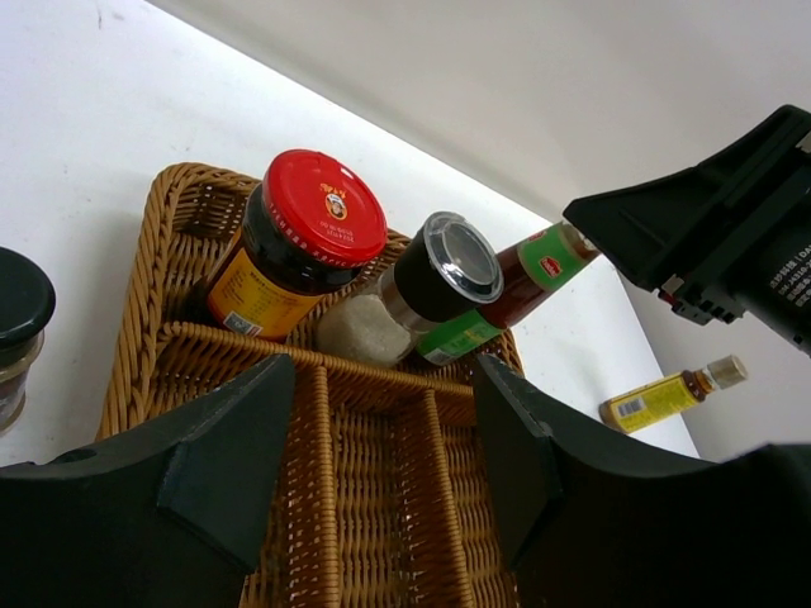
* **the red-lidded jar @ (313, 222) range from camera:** 22.1 cm
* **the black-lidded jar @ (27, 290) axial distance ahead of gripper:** 3.2 cm
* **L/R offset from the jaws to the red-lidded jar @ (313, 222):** 3.2 cm left
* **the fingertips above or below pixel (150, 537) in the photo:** above
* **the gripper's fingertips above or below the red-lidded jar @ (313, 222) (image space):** below
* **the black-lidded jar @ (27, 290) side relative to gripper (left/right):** left
